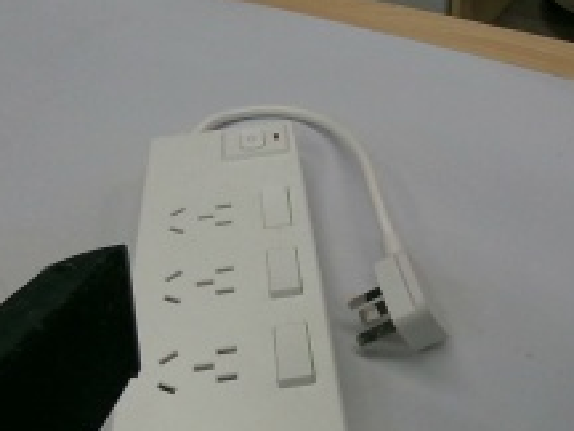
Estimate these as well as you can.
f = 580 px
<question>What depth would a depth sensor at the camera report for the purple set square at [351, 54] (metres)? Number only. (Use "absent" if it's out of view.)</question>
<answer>absent</answer>
